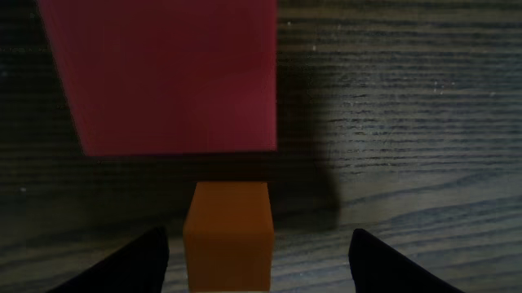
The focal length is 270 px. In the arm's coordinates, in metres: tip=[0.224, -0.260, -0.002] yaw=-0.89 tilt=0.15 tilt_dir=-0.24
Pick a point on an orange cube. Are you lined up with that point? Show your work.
Orange cube: at (228, 244)
Going straight down, the gripper lands at: (255, 244)
Offset right in the image ≈ -0.009 m
Offset up in the image ≈ 0.018 m
Image right, in the arm's axes = (cos(yaw), sin(yaw)) = (cos(-0.89), sin(-0.89)) = (0.629, -0.777)
Image up, in the arm's axes = (-sin(yaw), cos(yaw)) = (0.777, 0.629)
Move = offset right * image right + offset up * image up = -0.009 * (0.629, -0.777) + 0.018 * (0.777, 0.629) = (0.008, 0.018) m
New position = tip + move = (0.224, -0.260) + (0.008, 0.018) = (0.232, -0.242) m
Length of the move = sqrt(0.008^2 + 0.018^2) = 0.01970 m
Lined up (within 0.02 m)? 0.01970 < 0.02, so yes
